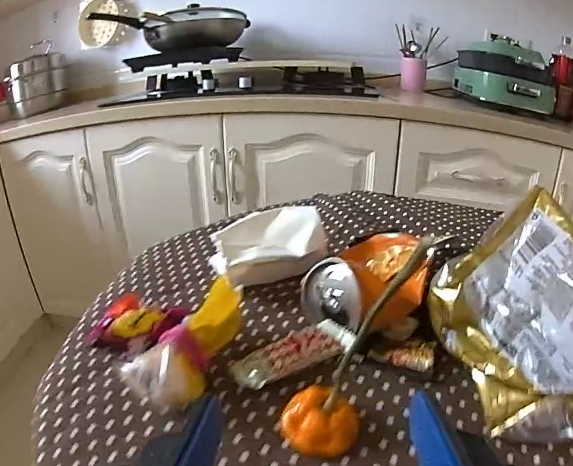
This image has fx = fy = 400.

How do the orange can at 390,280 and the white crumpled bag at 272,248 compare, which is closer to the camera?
the orange can
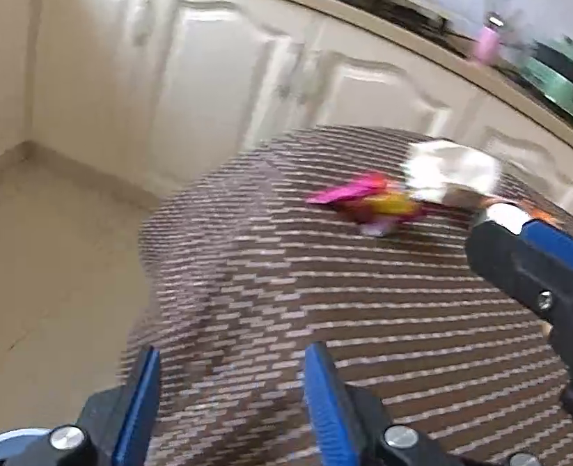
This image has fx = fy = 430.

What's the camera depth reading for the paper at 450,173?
approximately 35.7cm
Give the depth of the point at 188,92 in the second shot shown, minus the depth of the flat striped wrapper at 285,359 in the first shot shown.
81.7cm
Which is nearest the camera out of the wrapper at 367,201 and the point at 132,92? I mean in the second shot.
the wrapper at 367,201
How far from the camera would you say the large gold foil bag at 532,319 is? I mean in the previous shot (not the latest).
approximately 18.1cm
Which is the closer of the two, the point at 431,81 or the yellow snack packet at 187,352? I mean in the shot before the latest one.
the yellow snack packet at 187,352
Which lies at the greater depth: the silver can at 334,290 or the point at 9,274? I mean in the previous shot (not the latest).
the point at 9,274
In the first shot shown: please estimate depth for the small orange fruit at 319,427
approximately 18.3cm
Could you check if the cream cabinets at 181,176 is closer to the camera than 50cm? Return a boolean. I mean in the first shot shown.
false
